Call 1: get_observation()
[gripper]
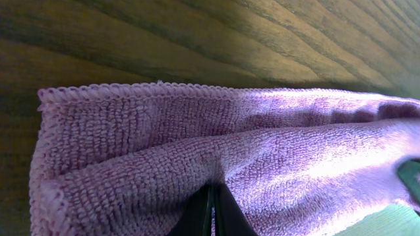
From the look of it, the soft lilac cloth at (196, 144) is 80 millimetres from the camera.
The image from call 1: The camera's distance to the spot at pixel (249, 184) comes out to 97 millimetres.
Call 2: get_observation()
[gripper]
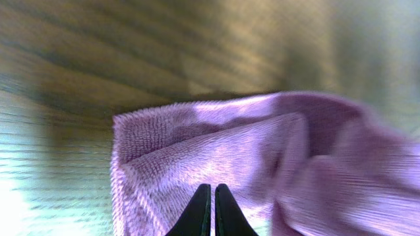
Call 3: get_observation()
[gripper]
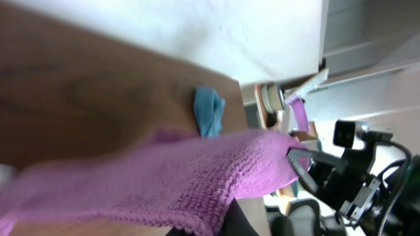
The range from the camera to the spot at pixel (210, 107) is 583 millimetres.
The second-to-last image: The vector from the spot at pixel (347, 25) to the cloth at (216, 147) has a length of 190 millimetres.
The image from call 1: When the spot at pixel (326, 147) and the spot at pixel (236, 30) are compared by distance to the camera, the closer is the spot at pixel (236, 30).
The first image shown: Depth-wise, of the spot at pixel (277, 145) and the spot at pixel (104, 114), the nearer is the spot at pixel (104, 114).
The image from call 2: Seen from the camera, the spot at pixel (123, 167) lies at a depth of 116 millimetres.
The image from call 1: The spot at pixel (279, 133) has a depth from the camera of 101 millimetres.
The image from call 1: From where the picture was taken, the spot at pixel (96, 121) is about 66 millimetres away.
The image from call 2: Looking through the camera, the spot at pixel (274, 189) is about 171 millimetres away.
